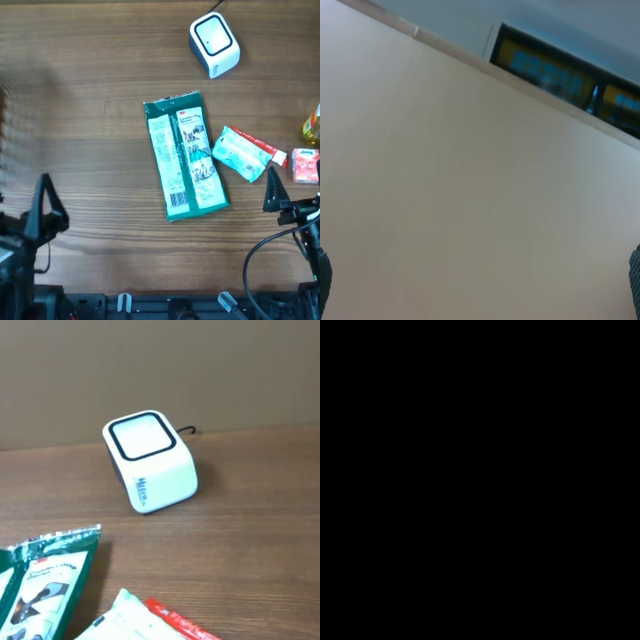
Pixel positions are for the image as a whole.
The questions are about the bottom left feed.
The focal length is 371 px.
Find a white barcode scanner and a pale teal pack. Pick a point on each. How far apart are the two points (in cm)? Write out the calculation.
White barcode scanner: at (149, 461), depth ~ 44.2 cm
Pale teal pack: at (132, 630), depth ~ 27.4 cm
Offset in the image plane ~ 12.0 cm
Depth offset = 44.2 - 27.4 = 16.8 cm
Straight-line distance = sqrt(offset in the image plane**2 + depth offset**2) = sqrt(12.0**2 + 16.8**2) = 20.6 cm
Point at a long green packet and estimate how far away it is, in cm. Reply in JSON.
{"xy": [38, 585], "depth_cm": 33.1}
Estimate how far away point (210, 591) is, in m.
0.326
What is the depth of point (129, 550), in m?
0.397
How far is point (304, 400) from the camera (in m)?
0.584
